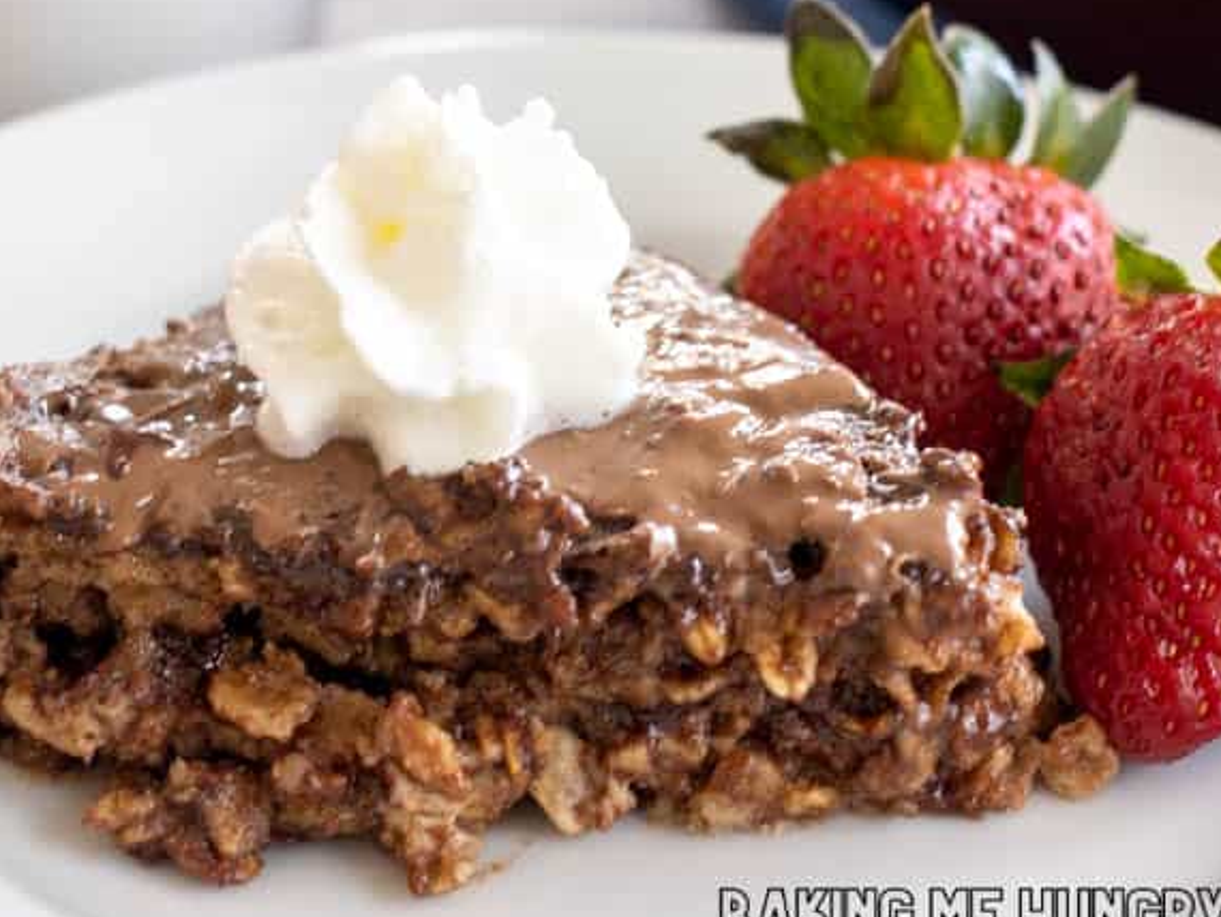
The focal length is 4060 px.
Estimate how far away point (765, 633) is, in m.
0.36
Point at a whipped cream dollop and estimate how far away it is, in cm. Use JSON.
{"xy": [438, 292], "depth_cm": 36.8}
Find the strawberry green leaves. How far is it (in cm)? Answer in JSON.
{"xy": [920, 103], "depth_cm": 41.2}
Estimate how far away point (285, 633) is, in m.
0.37
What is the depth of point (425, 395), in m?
0.36
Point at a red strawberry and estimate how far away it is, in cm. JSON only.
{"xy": [932, 219], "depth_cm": 40.4}
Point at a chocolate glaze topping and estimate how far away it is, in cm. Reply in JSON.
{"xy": [654, 461], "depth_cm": 36.7}
